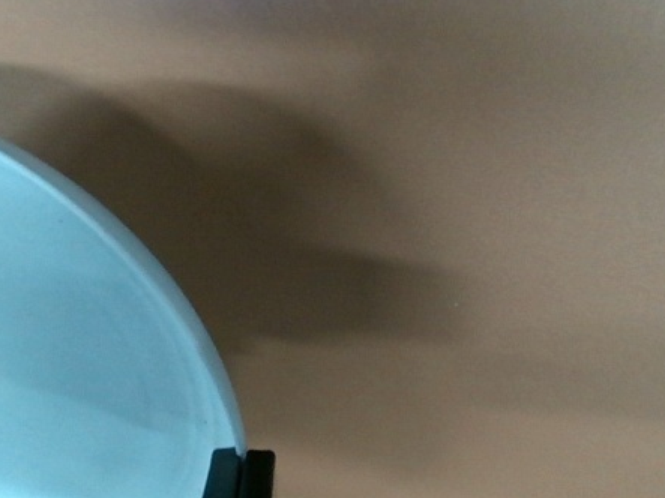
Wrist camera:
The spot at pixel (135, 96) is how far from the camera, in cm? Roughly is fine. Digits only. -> 19
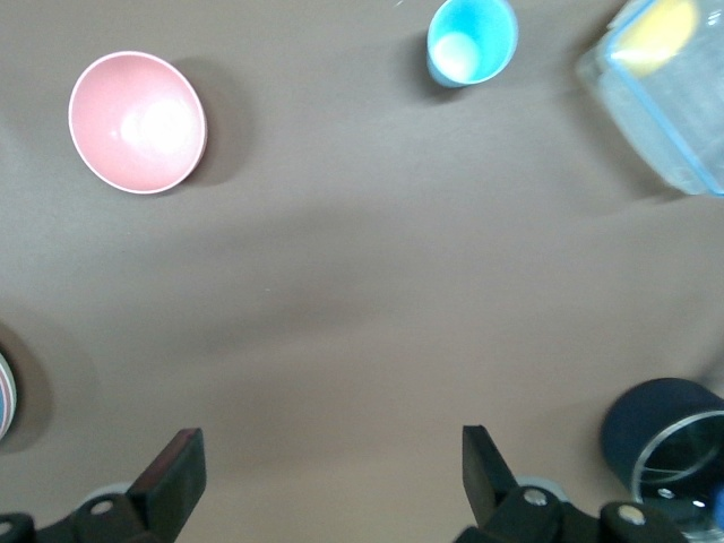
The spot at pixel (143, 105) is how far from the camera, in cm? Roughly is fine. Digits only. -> 47
